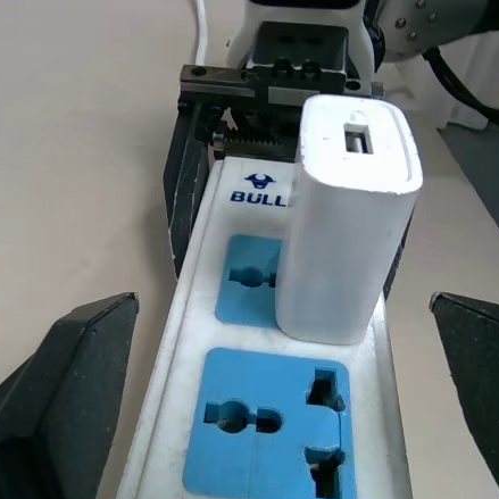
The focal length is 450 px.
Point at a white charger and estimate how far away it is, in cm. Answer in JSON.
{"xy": [358, 182], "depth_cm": 8.1}
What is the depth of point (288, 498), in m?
0.083
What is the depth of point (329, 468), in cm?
9.2
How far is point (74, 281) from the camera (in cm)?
15.7
